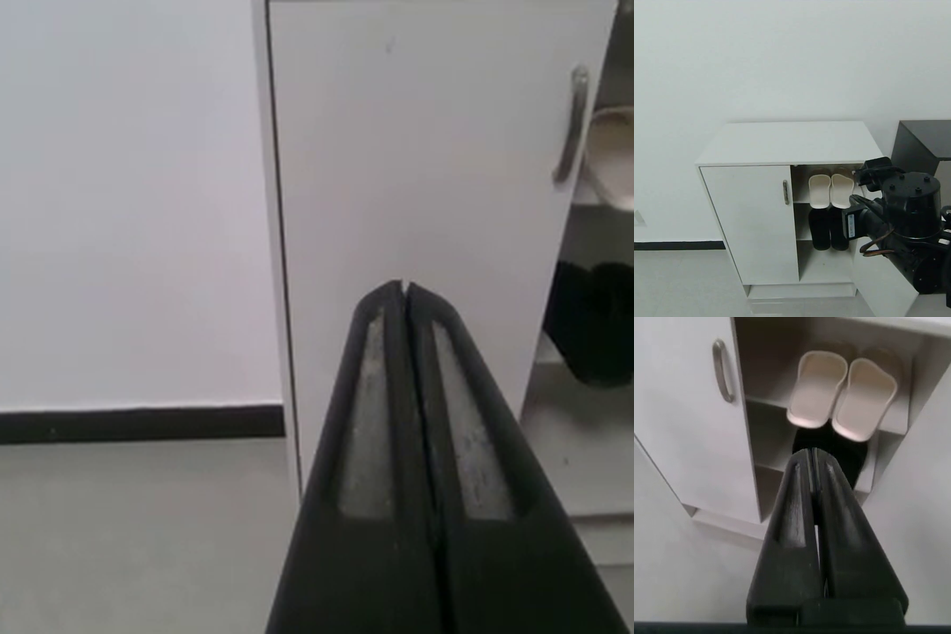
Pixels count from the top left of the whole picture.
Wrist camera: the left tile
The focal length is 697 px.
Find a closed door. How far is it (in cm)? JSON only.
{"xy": [427, 200], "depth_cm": 55.3}
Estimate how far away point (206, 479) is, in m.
1.058
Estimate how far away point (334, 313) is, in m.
0.618
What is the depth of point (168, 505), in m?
1.028
